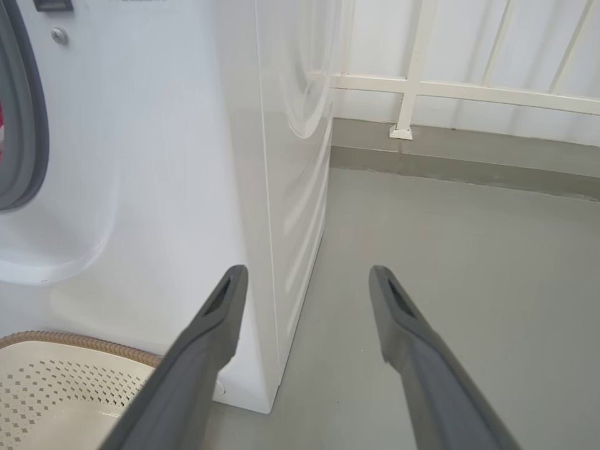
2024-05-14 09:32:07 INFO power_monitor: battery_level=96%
Question: Please tell me the depth of the surface at (x=356, y=182) as seen from the camera. Answer in meters.
Answer: 0.989 m

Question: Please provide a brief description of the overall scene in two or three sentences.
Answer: A white front-loading laundry machine stands on a smooth grey floor, with a cream perforated basket in front of it. A white railing runs along a raised grey ledge in the background. Two dark grey gripper fingers extend into view from the bottom of the photo.

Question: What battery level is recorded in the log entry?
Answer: 96%

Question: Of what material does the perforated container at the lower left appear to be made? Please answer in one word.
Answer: Plastic

Question: Tell me how far into the scene the white railing at (x=492, y=94) sits, measured from the camera. Answer in meters.
Answer: 0.957 m

Question: camera to the surface at (x=227, y=64) distance pls
Answer in meters.
Answer: 0.157 m

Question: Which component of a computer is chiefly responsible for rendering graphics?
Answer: The graphics processing unit (GPU)

Question: Estimate the camera's range to the surface at (x=275, y=59). Answer in meters.
Answer: 0.224 m

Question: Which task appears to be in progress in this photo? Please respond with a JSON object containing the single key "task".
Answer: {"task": "doing laundry"}

